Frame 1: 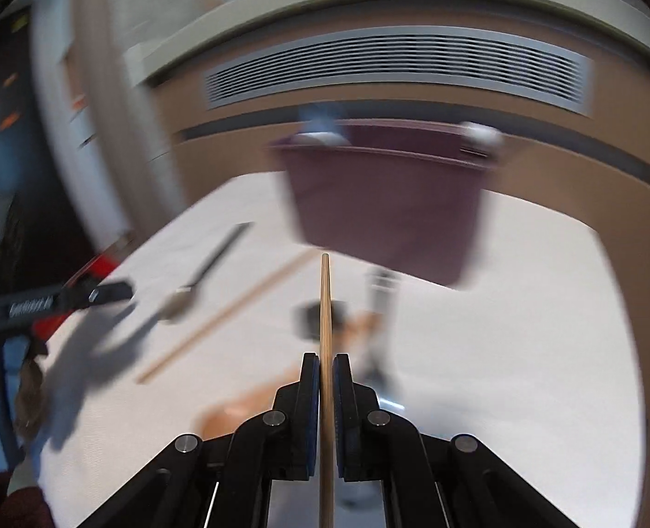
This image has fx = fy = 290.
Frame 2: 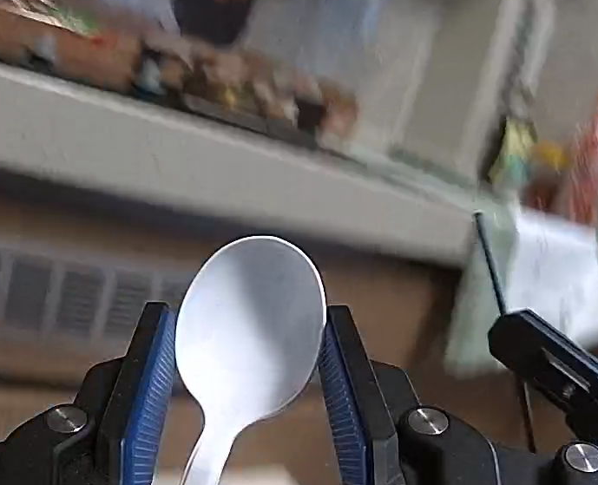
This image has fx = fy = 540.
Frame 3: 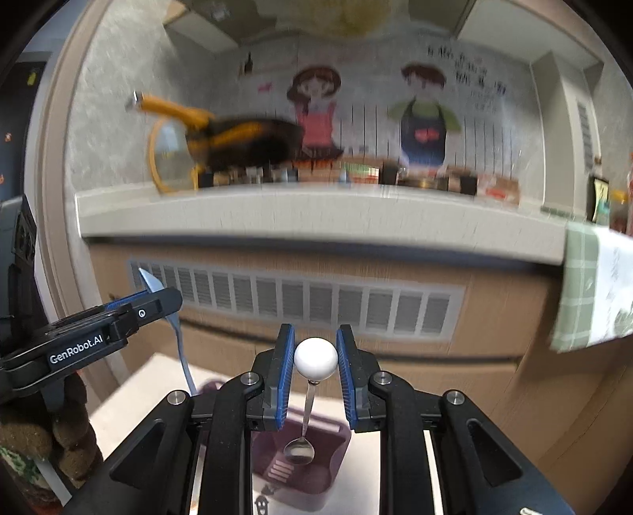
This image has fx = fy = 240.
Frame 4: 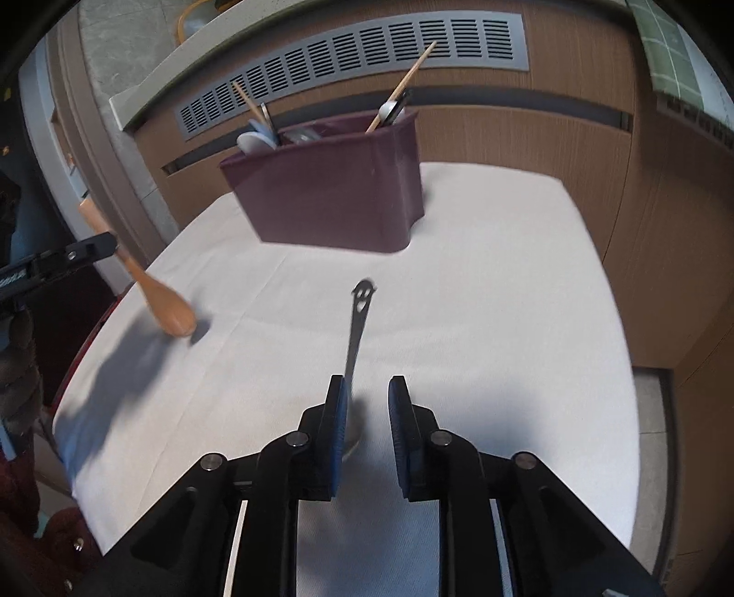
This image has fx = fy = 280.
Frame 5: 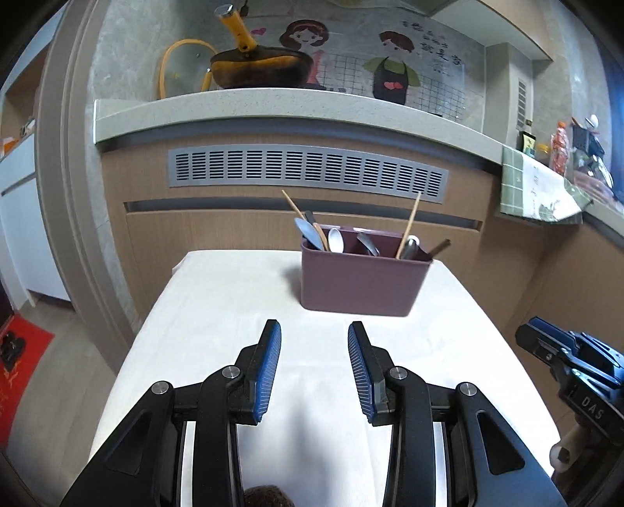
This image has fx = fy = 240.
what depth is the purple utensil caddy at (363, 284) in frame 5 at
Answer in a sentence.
The z-distance from the camera to the purple utensil caddy at (363, 284) in frame 5 is 331 millimetres.

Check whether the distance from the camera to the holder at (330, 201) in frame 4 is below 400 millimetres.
Yep

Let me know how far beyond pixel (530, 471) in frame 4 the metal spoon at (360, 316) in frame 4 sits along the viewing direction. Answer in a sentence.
Relative to pixel (530, 471) in frame 4, the metal spoon at (360, 316) in frame 4 is further back by 134 millimetres.

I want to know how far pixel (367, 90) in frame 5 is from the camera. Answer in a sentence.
The photo places pixel (367, 90) in frame 5 at a depth of 794 millimetres.

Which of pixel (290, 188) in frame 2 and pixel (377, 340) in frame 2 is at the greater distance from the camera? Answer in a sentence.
Measured from the camera, the farther of pixel (290, 188) in frame 2 and pixel (377, 340) in frame 2 is pixel (377, 340) in frame 2.

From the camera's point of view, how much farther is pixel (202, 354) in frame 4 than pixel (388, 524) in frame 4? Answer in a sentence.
Depth-wise, pixel (202, 354) in frame 4 exceeds pixel (388, 524) in frame 4 by 98 millimetres.

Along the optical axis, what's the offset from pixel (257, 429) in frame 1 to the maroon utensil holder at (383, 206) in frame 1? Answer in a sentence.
The maroon utensil holder at (383, 206) in frame 1 sits deeper in the scene than pixel (257, 429) in frame 1, by 137 millimetres.

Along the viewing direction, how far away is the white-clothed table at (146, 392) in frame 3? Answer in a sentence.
The z-distance from the camera to the white-clothed table at (146, 392) in frame 3 is 335 millimetres.

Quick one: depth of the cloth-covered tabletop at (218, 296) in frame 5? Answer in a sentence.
Relative to the camera, the cloth-covered tabletop at (218, 296) in frame 5 sits at a depth of 367 millimetres.

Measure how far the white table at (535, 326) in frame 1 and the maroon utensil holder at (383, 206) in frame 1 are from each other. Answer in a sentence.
The distance from the white table at (535, 326) in frame 1 to the maroon utensil holder at (383, 206) in frame 1 is 149 millimetres.

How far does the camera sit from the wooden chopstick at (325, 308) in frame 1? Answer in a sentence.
Looking through the camera, the wooden chopstick at (325, 308) in frame 1 is about 152 millimetres away.

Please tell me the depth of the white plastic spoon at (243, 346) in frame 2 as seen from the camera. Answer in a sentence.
The photo places the white plastic spoon at (243, 346) in frame 2 at a depth of 129 millimetres.

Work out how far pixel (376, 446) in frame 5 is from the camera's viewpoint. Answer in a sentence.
The range from the camera to pixel (376, 446) in frame 5 is 183 millimetres.

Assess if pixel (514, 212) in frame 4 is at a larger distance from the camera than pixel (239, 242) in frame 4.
Nope

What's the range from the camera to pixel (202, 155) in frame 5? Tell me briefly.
Pixel (202, 155) in frame 5 sits 395 millimetres from the camera.

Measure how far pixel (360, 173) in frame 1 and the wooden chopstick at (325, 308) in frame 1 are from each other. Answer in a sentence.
Measured in 3D, the distance from pixel (360, 173) in frame 1 to the wooden chopstick at (325, 308) in frame 1 is 104 millimetres.

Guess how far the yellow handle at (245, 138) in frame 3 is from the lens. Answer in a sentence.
The yellow handle at (245, 138) in frame 3 is at a depth of 440 millimetres.

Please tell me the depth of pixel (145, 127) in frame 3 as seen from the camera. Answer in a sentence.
Pixel (145, 127) in frame 3 appears at a camera distance of 523 millimetres.

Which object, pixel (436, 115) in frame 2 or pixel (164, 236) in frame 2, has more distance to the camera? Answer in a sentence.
When pixel (436, 115) in frame 2 and pixel (164, 236) in frame 2 are compared by camera distance, the farther is pixel (436, 115) in frame 2.

